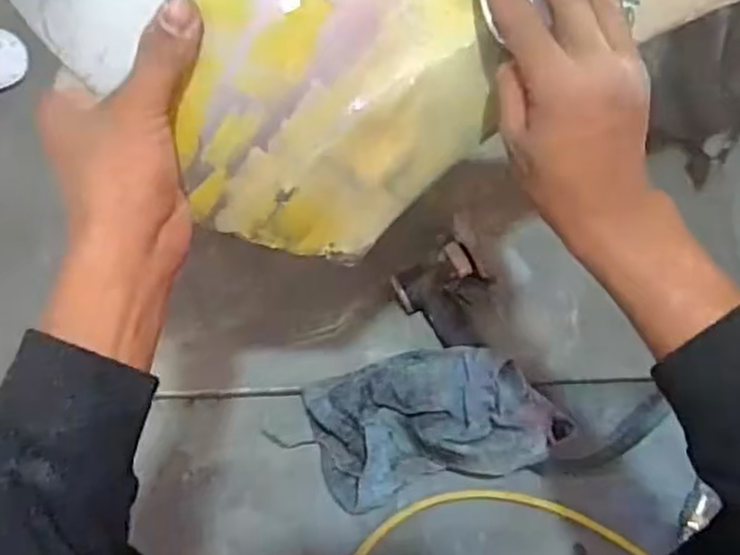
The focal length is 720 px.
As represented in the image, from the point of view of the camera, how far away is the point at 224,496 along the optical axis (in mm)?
715

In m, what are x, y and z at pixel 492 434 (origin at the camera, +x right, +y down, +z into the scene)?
(0.113, 0.145, 0.660)

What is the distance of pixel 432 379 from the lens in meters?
0.665

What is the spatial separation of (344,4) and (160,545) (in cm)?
54.8

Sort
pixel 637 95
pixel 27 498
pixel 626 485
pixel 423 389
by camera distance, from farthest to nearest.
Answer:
pixel 626 485 → pixel 423 389 → pixel 637 95 → pixel 27 498

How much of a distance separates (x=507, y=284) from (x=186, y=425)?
358mm

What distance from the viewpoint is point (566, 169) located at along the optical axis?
365mm

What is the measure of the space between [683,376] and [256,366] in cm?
45.7

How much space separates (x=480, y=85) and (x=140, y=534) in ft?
1.740

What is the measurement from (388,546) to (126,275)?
18.97 inches

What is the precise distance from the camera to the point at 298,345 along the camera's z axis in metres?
0.752

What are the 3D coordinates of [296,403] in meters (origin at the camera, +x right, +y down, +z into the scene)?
(-0.076, 0.131, 0.743)

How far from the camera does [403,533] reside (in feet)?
2.307

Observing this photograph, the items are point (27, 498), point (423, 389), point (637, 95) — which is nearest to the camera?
point (27, 498)

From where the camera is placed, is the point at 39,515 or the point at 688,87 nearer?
the point at 39,515

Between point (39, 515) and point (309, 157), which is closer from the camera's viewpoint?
point (39, 515)

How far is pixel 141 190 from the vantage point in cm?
32.2

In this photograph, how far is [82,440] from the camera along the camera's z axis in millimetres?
299

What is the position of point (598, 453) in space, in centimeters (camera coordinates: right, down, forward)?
(24.1, 18.6, 75.3)

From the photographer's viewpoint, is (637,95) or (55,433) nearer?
(55,433)

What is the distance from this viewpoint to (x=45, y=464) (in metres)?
0.286

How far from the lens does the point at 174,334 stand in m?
0.723

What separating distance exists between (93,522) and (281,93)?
0.216 m
